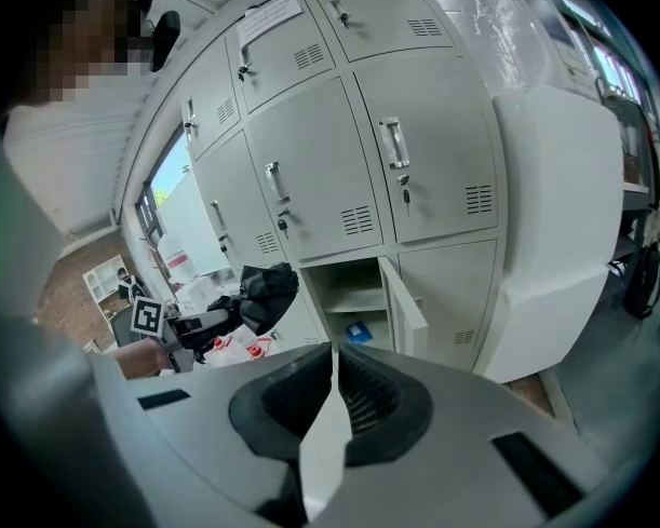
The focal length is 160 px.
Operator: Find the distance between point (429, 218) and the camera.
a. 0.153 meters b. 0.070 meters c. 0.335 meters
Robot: c. 0.335 meters
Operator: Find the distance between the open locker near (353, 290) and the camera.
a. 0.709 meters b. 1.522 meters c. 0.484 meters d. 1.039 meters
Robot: a. 0.709 meters
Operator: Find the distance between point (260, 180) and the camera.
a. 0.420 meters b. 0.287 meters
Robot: a. 0.420 meters
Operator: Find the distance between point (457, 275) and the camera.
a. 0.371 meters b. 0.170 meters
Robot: a. 0.371 meters
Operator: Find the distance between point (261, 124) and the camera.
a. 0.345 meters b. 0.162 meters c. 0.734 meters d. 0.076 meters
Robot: a. 0.345 meters
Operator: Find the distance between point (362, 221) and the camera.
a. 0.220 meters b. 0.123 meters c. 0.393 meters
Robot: c. 0.393 meters
